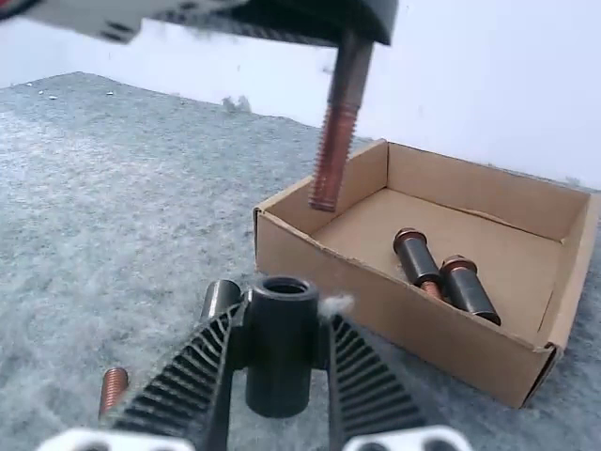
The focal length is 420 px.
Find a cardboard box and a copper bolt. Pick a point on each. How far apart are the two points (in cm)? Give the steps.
Cardboard box: pixel (527, 229), depth ≈ 29.1 cm
Copper bolt: pixel (353, 58), depth ≈ 11.0 cm
Difference in the image plane ≈ 14.5 cm
Depth difference = 29.1 - 11.0 = 18.1 cm
Straight-line distance = sqrt(difference in the image plane^2 + depth difference^2) = sqrt(14.5^2 + 18.1^2) = 23.2 cm
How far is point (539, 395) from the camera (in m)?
0.183
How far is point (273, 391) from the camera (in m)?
0.112
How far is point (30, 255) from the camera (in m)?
0.252
